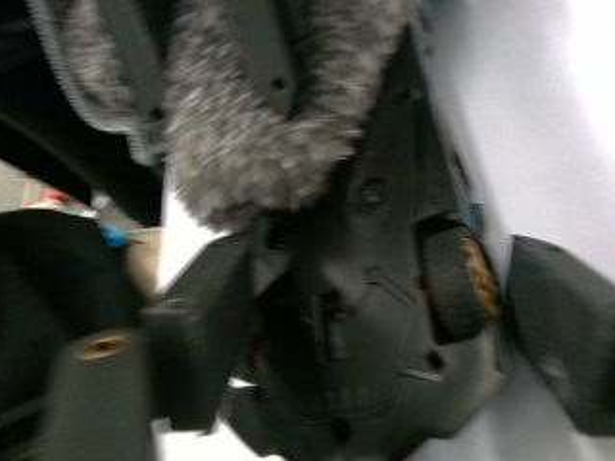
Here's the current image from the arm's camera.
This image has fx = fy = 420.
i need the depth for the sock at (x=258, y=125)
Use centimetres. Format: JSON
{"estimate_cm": 9.1}
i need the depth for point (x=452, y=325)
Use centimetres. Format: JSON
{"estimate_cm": 7.1}
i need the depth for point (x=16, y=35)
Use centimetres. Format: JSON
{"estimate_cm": 28.1}
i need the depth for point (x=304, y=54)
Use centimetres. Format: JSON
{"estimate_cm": 9.9}
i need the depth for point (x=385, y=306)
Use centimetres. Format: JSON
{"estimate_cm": 7.7}
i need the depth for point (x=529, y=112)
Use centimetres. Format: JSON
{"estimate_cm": 12.4}
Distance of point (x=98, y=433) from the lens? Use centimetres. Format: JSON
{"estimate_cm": 4.9}
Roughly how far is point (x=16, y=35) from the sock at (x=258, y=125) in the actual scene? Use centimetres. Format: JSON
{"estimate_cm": 27.9}
